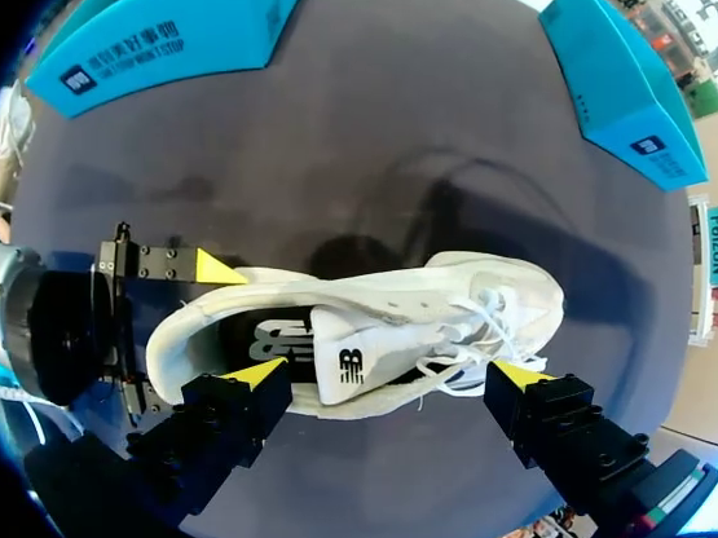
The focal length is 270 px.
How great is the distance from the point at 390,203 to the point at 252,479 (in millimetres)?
303

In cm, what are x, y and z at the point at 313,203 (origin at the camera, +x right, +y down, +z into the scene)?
(-3.7, -5.2, 21.4)

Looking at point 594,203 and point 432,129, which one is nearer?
point 432,129

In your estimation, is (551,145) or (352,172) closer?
(352,172)

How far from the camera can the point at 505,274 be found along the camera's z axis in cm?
17.0

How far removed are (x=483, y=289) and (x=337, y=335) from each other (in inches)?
3.78

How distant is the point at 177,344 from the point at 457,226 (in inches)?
8.81

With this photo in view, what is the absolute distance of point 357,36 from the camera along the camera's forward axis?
220mm

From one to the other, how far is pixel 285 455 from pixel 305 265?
7.11 inches

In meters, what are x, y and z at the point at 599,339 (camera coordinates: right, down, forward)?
(0.316, 0.098, 0.248)

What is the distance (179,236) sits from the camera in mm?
201

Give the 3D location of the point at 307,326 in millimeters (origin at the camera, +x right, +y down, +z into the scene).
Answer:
(-34, 38, 175)

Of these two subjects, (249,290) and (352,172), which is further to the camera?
(352,172)

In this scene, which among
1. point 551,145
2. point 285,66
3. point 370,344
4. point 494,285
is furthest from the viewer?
point 551,145

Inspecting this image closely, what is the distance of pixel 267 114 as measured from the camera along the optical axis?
0.210 m

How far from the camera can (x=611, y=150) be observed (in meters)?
0.249

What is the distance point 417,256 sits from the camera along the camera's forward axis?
0.728 feet

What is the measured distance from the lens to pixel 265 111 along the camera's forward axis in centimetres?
21.0

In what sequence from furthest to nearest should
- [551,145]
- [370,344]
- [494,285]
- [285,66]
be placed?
[551,145] → [285,66] → [494,285] → [370,344]

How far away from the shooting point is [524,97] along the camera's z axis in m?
0.240

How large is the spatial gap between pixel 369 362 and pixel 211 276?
0.350 feet

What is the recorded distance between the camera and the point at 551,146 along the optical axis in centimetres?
24.2

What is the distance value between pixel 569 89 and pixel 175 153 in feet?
1.697
